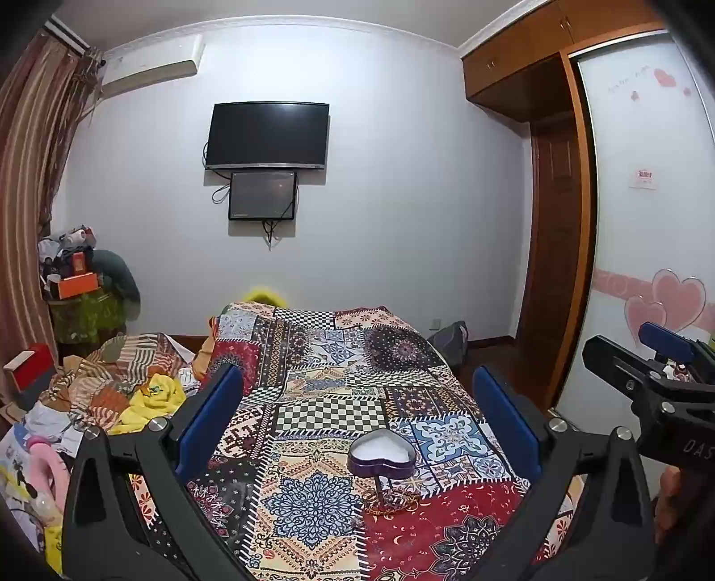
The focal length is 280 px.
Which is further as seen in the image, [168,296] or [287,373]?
[168,296]

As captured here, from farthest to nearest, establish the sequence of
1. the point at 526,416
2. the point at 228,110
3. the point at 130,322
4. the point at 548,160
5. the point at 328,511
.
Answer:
the point at 548,160, the point at 130,322, the point at 228,110, the point at 328,511, the point at 526,416

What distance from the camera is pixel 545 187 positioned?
176.6cm

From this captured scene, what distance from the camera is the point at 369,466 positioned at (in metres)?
0.333

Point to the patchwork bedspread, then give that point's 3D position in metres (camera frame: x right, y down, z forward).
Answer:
(313, 393), at (-0.100, 0.234, 0.570)

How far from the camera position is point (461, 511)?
0.234 metres

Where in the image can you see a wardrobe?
(648, 223)

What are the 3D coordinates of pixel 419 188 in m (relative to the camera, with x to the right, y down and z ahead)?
(0.416, -0.681, 1.764)

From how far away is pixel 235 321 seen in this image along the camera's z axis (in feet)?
2.821

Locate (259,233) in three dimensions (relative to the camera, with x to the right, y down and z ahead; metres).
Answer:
(-0.605, -0.330, 1.582)

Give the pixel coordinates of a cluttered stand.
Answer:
(85, 290)

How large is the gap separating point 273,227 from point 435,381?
131.9 cm

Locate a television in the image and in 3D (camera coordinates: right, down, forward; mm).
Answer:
[267,135], at (-544, -908, 1389)

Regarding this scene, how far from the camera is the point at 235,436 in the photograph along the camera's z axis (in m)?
0.394

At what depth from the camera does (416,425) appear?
47.6cm

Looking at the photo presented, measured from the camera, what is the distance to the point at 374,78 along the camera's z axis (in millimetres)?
1510

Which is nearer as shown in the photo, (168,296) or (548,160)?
(168,296)

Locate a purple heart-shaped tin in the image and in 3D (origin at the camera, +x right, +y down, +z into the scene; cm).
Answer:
[382, 456], at (3.6, 25.3, 35.6)

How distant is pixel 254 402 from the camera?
1.934ft

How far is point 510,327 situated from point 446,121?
1.859m

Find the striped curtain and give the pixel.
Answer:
(31,200)

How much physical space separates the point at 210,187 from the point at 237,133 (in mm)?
372

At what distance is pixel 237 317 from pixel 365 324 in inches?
18.83
